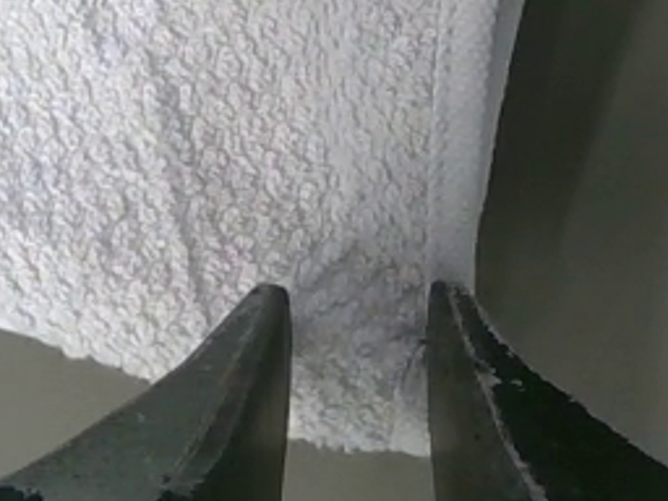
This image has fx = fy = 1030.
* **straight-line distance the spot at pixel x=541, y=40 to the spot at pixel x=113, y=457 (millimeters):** 95
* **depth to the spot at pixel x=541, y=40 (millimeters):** 152
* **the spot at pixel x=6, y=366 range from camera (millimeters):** 202
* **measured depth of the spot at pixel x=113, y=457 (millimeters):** 87
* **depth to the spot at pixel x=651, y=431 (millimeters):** 159
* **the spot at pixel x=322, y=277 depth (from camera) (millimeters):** 152
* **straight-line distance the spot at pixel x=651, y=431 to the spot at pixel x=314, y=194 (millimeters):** 64
